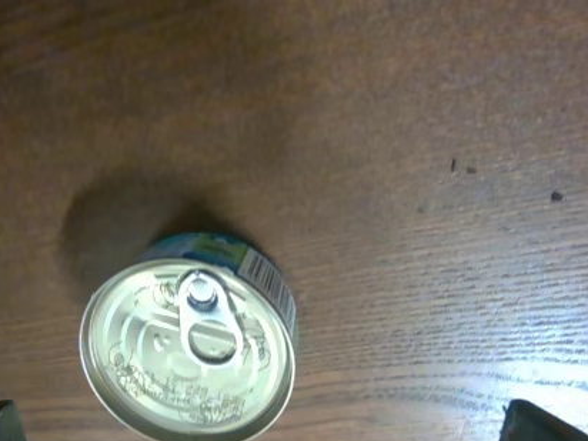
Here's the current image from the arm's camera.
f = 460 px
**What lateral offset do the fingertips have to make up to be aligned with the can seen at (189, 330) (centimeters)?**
I'd say 2.6 centimeters to the left.

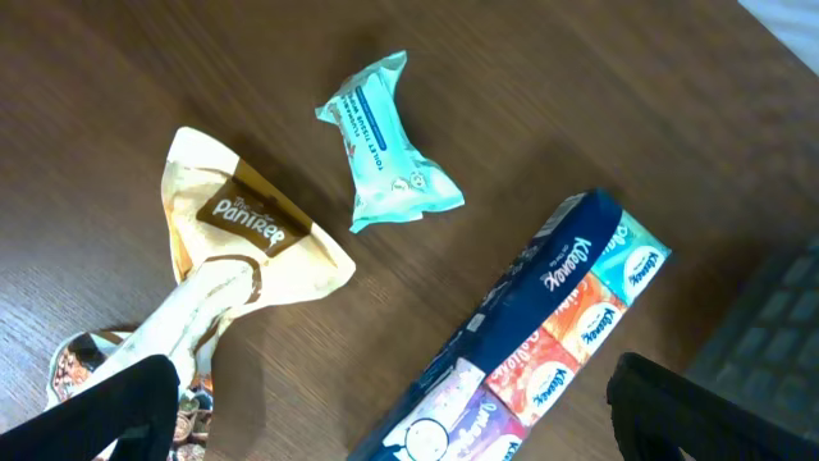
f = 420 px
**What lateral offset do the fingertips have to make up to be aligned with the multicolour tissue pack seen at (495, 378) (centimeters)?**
I'd say 5.6 centimeters to the right.

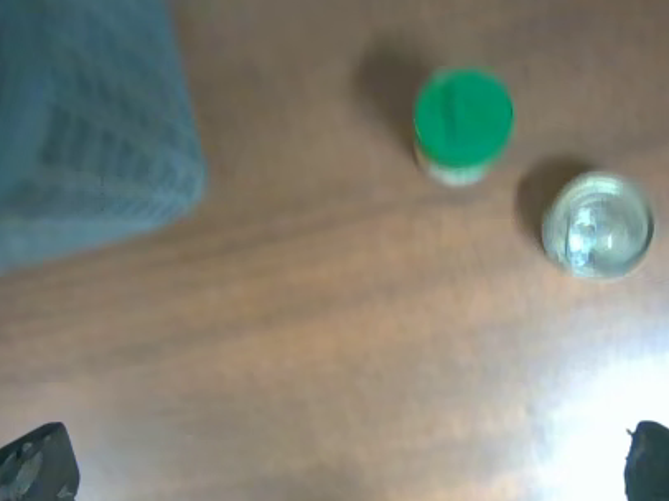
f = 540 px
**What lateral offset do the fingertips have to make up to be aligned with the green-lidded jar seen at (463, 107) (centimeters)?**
I'd say 7.1 centimeters to the right.

